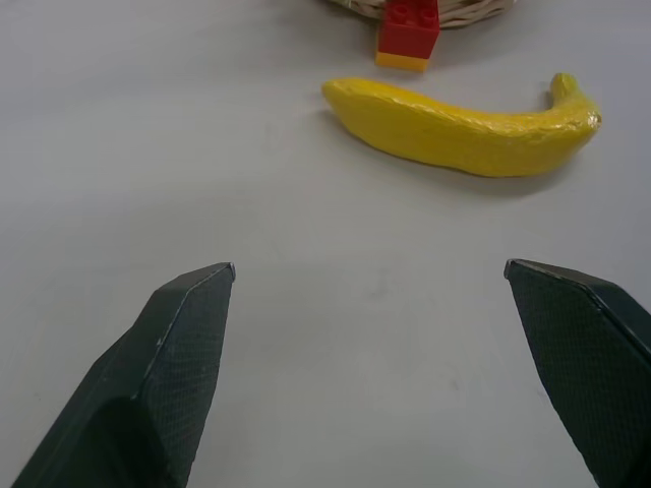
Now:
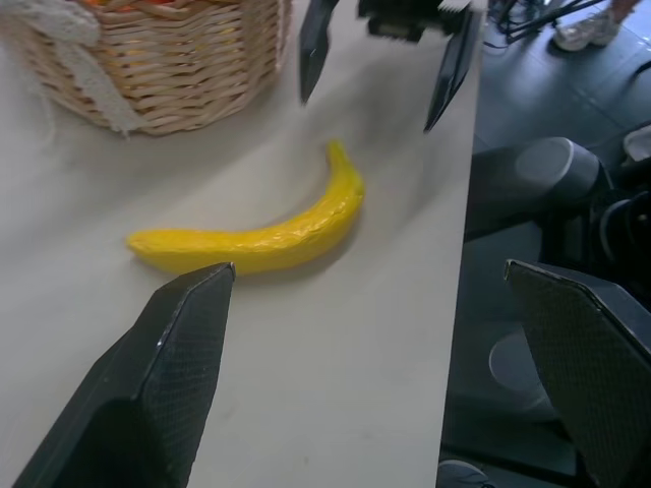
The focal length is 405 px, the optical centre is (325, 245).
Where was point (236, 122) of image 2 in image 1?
[460, 34]
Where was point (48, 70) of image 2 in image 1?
out of view
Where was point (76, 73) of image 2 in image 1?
out of view
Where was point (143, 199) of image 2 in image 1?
[348, 69]
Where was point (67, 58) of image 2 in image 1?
out of view
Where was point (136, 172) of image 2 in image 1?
[348, 46]
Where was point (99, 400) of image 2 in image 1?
on the gripper
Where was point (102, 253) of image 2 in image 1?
[294, 99]
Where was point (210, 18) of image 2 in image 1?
out of view
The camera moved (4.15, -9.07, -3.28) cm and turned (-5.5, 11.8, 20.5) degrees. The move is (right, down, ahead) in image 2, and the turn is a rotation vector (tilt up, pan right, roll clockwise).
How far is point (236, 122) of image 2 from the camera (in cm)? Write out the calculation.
In image 1: (460, 34)
Lens distortion: small
With the camera's turn undone = (460, 34) rotated by (5.5, -11.8, -20.5) degrees = (289, -32)
Shift in y = -32 - 122 = -154 px
Pixels from centre = -32 - 245 = -277 px
Depth = (focal length · move down - pixels from centre · move ahead) / shift = (405 · (-9.07) - (-277) · (-3.28)) / (-154) = (-3673.35 - 908.56) / (-154) = -4581.91 / (-154) = 29.8 cm
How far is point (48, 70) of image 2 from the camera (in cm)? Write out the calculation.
In image 1: out of view, so can't triangulate
Depth by eye ≈ 23.6 cm
